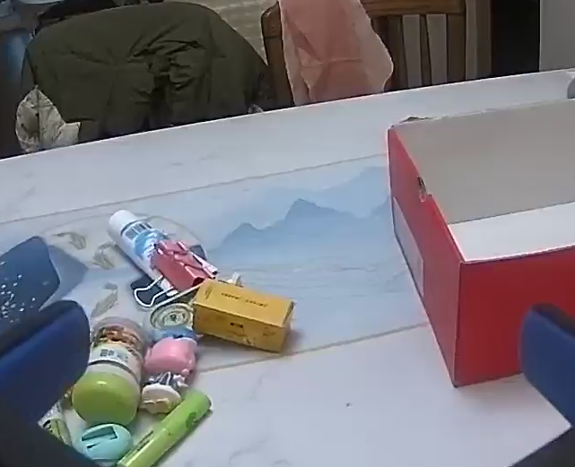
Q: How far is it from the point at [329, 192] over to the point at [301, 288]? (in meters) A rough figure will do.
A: 0.16m
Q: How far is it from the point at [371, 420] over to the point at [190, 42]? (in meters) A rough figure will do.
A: 1.17m
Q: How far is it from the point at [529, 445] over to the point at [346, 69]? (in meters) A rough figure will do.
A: 1.12m
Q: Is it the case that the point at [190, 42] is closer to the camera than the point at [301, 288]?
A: no
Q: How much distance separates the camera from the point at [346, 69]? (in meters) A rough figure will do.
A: 1.40m
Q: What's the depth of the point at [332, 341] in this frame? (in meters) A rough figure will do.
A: 0.50m
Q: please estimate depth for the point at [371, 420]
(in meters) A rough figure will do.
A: 0.43m
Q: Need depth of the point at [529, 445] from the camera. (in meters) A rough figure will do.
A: 0.39m
